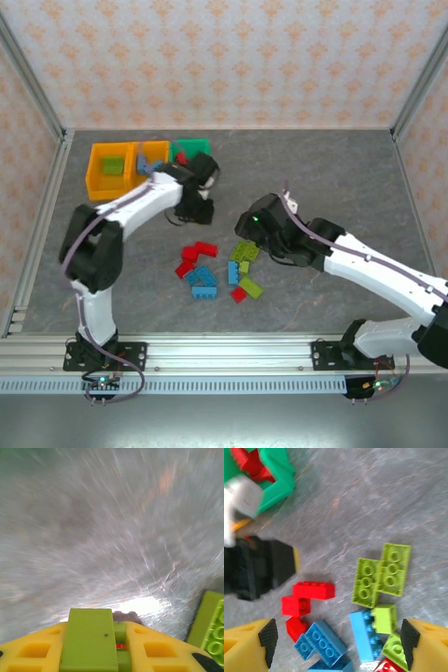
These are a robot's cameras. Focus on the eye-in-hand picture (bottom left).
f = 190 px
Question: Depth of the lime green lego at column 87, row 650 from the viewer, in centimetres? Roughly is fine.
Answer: 7

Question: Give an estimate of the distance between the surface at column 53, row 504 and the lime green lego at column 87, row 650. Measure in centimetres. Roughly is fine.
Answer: 12

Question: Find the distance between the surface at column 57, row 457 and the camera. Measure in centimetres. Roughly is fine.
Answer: 14

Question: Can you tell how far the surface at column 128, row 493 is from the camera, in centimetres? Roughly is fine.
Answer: 16

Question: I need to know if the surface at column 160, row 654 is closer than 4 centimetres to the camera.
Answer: Nope

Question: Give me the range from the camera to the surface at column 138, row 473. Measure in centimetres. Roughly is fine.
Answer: 15

